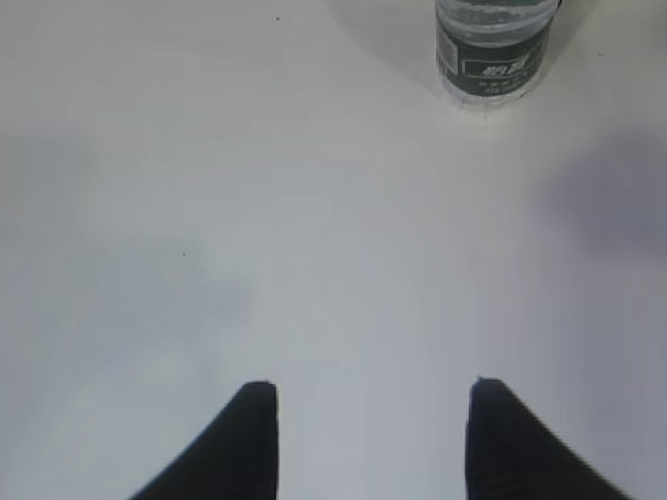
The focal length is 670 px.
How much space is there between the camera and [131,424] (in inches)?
15.31

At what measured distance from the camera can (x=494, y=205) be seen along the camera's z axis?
38.1cm

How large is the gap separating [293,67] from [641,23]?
0.683 feet

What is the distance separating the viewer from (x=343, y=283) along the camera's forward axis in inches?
15.18

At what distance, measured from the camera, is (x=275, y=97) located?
16.51 inches

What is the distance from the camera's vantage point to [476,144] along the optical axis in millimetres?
390

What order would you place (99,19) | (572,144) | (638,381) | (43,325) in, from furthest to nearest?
(99,19)
(43,325)
(572,144)
(638,381)

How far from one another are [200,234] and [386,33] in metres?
0.17

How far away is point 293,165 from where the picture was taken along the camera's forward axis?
16.02 inches

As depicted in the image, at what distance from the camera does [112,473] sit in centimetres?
38.5

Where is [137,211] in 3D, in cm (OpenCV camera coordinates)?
(-12.0, -2.4, 41.8)

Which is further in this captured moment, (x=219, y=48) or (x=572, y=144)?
(x=219, y=48)

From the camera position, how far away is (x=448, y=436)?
1.172 ft

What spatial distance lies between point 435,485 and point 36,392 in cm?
23.6

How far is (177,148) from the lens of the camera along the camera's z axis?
423 millimetres

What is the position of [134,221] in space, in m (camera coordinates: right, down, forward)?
(-0.121, -0.017, 0.416)

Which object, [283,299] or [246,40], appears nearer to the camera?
[283,299]

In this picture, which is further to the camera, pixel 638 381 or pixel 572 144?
pixel 572 144

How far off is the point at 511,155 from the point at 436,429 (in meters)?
0.16

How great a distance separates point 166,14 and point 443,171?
8.34 inches

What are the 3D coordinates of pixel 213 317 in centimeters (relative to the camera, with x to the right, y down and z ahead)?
(-7.0, 3.9, 39.4)

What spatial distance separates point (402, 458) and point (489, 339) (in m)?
0.08

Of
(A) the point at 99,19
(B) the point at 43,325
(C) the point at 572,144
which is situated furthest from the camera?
(A) the point at 99,19
